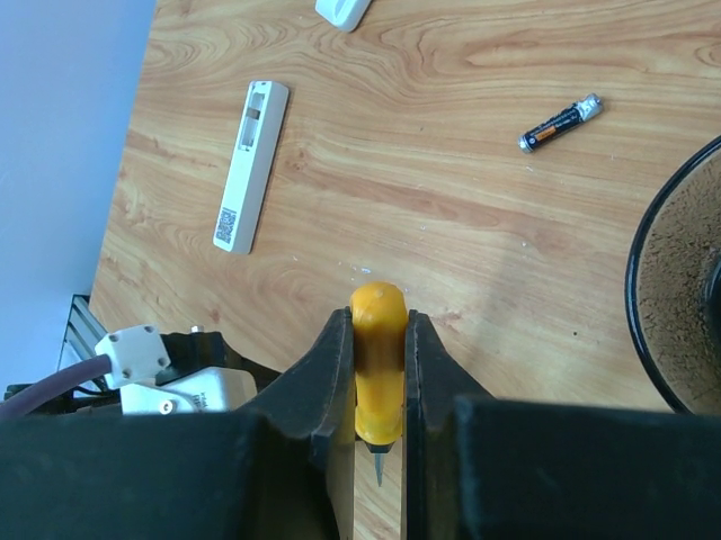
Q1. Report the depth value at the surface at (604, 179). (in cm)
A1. 22.6

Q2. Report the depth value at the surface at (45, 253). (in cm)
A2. 71.3

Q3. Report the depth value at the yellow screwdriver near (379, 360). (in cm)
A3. 13.4

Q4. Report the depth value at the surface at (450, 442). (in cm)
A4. 4.2

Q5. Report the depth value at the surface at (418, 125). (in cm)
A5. 31.2

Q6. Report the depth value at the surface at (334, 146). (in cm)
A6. 36.9

